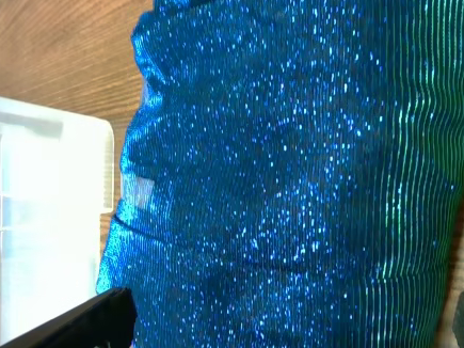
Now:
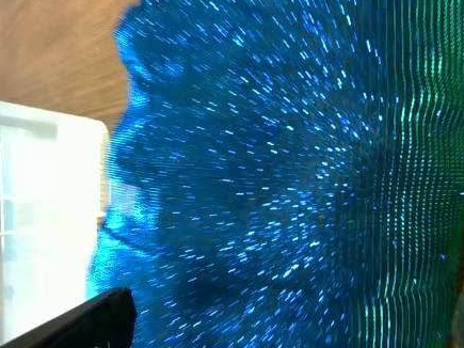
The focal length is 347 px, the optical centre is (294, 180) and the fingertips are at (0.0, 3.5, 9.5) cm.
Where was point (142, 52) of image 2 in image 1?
[159, 56]
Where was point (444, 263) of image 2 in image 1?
[435, 249]
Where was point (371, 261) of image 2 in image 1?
[371, 245]
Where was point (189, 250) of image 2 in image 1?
[202, 238]
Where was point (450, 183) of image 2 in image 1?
[441, 177]
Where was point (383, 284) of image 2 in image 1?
[381, 266]
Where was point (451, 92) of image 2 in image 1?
[443, 97]
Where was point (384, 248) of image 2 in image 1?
[383, 234]
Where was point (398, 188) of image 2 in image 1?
[396, 181]
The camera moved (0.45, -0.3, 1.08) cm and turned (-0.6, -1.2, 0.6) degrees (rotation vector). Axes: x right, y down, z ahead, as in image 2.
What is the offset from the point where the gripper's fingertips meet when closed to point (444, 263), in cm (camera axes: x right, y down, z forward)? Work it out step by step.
Match in image 1: (435, 249)
Lens distortion: small
Corrected for the turn = (435, 249) rotated by (0.6, 1.2, -0.6) degrees = (444, 244)
Disparity in y = 244 − 263 = -19 px
Pixels from centre = 244 − 180 = 64 px
Depth = (focal length × move down − pixels from centre × move ahead) ÷ disparity = (347 × (-0.3) − 64 × 1.08) ÷ (-19) = (-104.1 − 69.12) ÷ (-19) = -173.22 ÷ (-19) = 9.1 cm
Right of the camera = (x − centre x) × depth ÷ focal length = (444 − 294) × 9.1 ÷ 347 = 3.9 cm
Down from the camera = (y − centre y) × depth ÷ focal length = (263 − 180) × 9.1 ÷ 347 = 2.2 cm
From the fingertips = (right, down, depth) − fingertips = (3.9, 2.2, 9.1) − (0.0, 3.5, 9.5) = (3.9, -1.3, -0.4) cm
Would closing now pinch that exact spot? maybe
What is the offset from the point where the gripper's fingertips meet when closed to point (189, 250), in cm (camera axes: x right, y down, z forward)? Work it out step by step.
Match in image 1: (202, 238)
Lens distortion: small
Corrected for the turn = (202, 238) rotated by (0.6, 1.2, -0.6) degrees = (210, 235)
Disparity in x = 210 − 189 = 21 px
Pixels from centre = 210 − 294 = -84 px
Depth = (focal length × move right − pixels from centre × move ahead) ÷ disparity = (347 × 0.45 − (-84) × 1.08) ÷ 21 = (156.15 − (-90.72)) ÷ 21 = 246.87 ÷ 21 = 11.8 cm
Right of the camera = (x − centre x) × depth ÷ focal length = (189 − 294) × 11.8 ÷ 347 = -3.6 cm
Down from the camera = (y − centre y) × depth ÷ focal length = (250 − 180) × 11.8 ÷ 347 = 2.4 cm
From the fingertips = (right, down, depth) − fingertips = (-3.6, 2.4, 11.8) − (0.0, 3.5, 9.5) = (-3.6, -1.1, 2.3) cm
Would closing now pinch that exact spot? no
